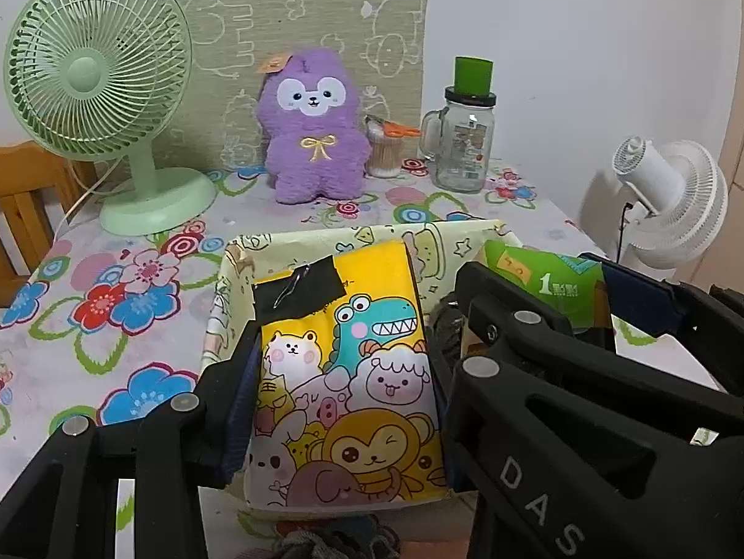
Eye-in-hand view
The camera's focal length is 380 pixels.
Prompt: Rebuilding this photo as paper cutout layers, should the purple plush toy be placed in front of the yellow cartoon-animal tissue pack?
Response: no

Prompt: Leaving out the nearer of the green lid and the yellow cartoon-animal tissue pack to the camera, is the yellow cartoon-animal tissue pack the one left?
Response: no

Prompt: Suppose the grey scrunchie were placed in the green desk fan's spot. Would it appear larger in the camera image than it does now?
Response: no

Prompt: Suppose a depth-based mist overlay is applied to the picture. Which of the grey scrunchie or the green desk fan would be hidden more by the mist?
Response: the green desk fan

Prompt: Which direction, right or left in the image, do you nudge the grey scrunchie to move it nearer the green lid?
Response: right

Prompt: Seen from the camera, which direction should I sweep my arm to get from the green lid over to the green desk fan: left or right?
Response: left

